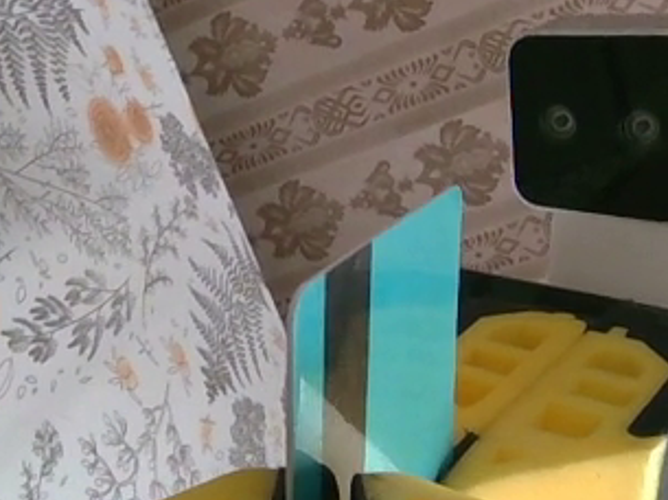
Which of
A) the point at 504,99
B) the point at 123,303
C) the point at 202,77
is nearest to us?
the point at 123,303

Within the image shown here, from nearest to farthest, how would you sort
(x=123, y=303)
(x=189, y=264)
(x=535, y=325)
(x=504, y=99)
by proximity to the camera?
(x=535, y=325) → (x=123, y=303) → (x=189, y=264) → (x=504, y=99)

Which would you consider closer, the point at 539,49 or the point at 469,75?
the point at 539,49

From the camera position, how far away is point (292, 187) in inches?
26.54

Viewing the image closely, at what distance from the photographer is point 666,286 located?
0.197 m

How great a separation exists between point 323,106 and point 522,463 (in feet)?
1.774

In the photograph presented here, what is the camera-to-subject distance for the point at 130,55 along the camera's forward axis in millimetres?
527

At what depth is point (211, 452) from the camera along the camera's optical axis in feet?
1.539

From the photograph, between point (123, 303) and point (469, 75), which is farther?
point (469, 75)

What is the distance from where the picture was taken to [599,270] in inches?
8.03

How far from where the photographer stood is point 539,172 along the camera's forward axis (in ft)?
0.645

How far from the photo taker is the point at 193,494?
0.276ft

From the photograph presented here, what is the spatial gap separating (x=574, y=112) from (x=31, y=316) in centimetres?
25.4

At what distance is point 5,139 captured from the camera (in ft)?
1.237

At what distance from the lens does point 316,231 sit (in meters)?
0.680

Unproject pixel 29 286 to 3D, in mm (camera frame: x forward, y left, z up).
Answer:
(363, 130, -15)

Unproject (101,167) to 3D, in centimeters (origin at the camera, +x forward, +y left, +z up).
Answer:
(45.2, 12.5, 4.4)

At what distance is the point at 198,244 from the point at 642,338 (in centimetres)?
39.9

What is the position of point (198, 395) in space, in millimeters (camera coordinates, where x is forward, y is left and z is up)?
(476, 75, -80)

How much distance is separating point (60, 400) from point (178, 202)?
0.194 meters

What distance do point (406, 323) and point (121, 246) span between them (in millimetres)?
360

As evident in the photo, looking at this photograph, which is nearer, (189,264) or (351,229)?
(189,264)

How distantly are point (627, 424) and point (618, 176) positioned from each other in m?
0.067
